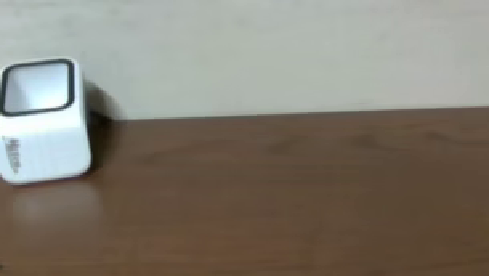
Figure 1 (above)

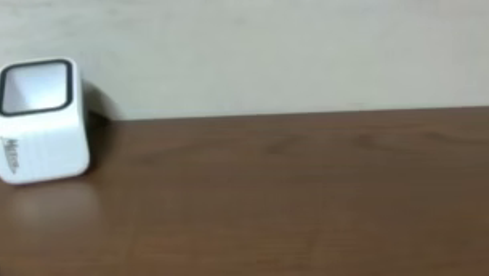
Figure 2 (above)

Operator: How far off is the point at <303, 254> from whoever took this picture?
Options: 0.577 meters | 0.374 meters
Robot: 0.374 meters
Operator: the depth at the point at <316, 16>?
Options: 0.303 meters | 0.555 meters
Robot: 0.555 meters
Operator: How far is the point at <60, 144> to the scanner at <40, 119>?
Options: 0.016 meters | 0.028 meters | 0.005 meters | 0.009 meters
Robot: 0.028 meters
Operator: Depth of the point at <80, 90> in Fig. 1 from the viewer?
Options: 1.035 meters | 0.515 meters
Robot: 0.515 meters
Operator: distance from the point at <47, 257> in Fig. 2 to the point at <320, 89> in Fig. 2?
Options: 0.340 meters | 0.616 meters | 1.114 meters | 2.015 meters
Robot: 0.340 meters
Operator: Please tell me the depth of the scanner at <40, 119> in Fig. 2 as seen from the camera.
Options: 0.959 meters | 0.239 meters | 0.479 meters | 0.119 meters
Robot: 0.479 meters
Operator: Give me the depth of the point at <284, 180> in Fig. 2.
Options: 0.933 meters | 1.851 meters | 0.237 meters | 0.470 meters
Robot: 0.470 meters
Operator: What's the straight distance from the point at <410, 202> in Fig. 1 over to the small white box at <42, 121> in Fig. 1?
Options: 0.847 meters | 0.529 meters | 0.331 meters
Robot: 0.331 meters
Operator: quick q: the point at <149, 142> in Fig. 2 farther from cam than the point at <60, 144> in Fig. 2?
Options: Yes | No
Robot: Yes
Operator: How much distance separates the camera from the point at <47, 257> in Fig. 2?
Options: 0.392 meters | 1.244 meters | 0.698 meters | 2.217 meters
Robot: 0.392 meters
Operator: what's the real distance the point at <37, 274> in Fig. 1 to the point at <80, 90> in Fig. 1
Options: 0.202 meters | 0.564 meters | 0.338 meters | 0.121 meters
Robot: 0.202 meters
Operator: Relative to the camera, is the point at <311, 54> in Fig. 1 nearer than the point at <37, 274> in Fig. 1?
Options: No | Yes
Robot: No
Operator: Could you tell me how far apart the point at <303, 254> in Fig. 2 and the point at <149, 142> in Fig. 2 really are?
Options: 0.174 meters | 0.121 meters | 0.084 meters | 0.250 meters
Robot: 0.250 meters
